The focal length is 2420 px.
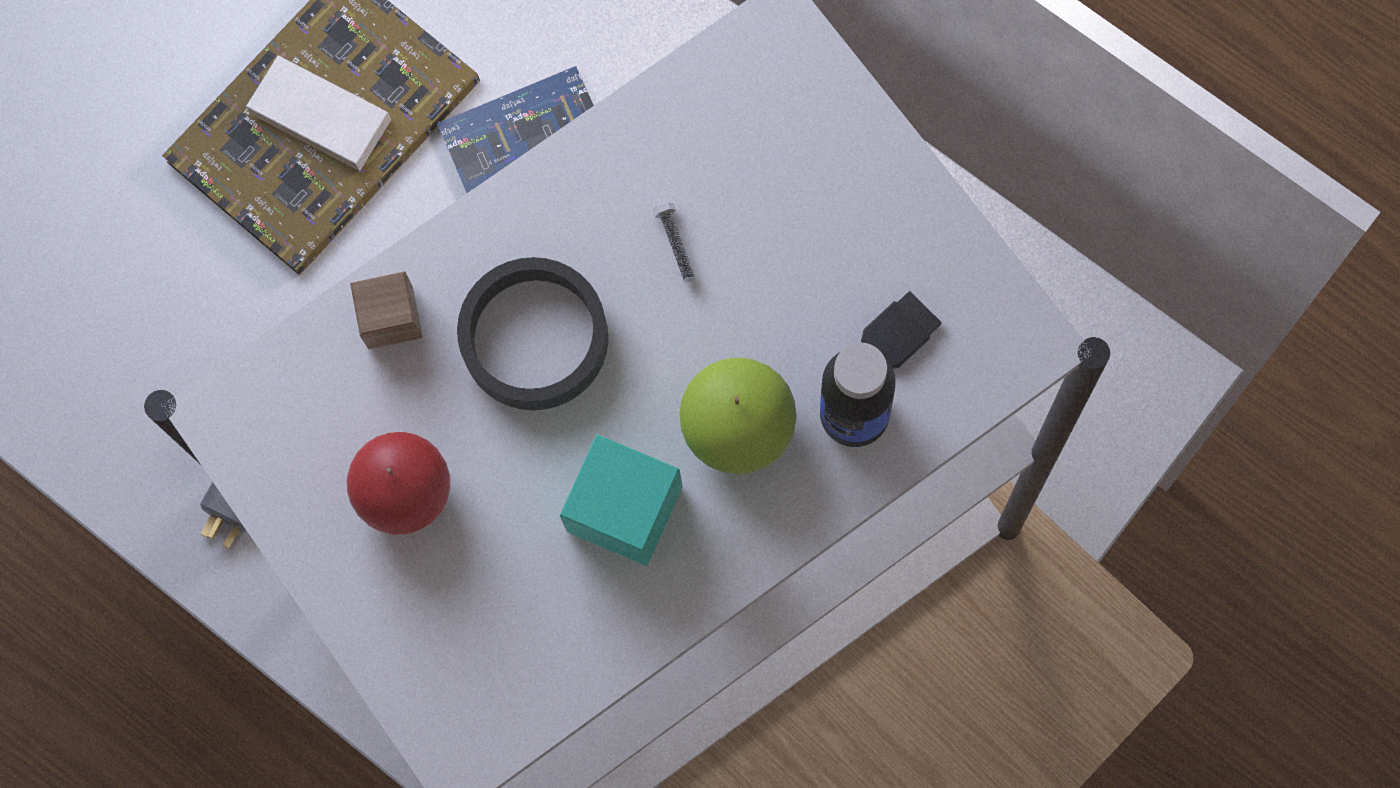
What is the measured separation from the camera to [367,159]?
214.0 cm

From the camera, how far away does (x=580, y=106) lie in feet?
7.071

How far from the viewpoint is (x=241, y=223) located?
212.9 centimetres

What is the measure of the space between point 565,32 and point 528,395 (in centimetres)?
77.5

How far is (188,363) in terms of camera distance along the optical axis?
83.42 inches

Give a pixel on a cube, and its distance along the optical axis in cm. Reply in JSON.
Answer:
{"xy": [386, 310], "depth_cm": 148.4}

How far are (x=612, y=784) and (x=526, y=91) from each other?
2.027 ft

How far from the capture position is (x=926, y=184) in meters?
1.530

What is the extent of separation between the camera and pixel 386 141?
2.144 metres

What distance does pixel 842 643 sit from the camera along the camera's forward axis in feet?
6.657

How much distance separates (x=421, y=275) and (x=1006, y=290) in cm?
36.7

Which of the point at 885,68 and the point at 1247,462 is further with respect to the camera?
the point at 1247,462

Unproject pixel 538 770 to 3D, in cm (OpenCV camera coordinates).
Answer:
(-11.5, 26.9, 173.0)

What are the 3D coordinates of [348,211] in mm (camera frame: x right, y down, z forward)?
(-309, -160, 2130)

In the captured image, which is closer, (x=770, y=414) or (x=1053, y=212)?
(x=770, y=414)

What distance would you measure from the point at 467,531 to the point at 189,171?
77.9cm

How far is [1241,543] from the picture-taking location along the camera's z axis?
9.184 ft

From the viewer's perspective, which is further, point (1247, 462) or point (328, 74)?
point (1247, 462)
